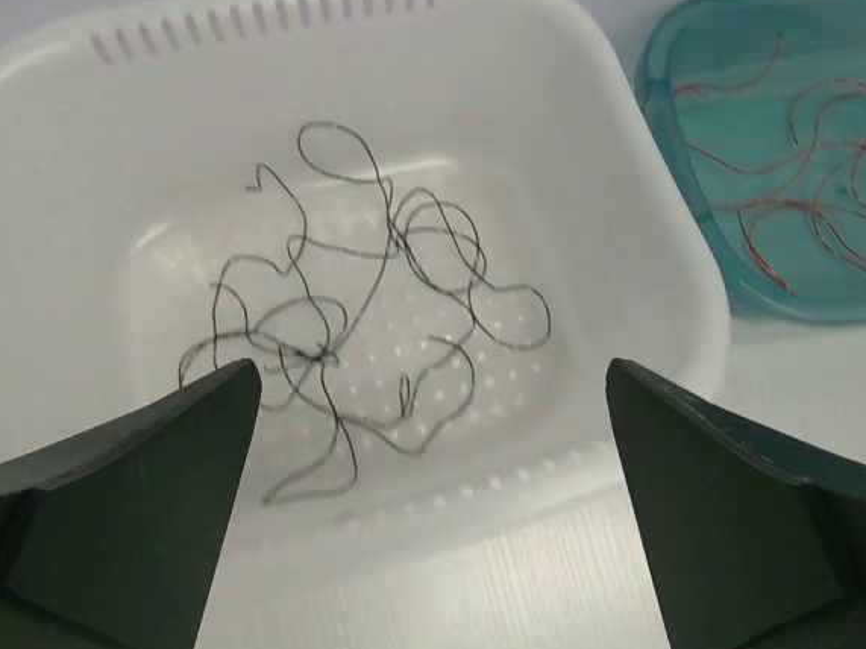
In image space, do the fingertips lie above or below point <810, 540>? above
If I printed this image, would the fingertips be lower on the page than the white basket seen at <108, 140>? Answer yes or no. yes
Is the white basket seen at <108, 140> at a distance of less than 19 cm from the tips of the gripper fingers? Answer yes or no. no
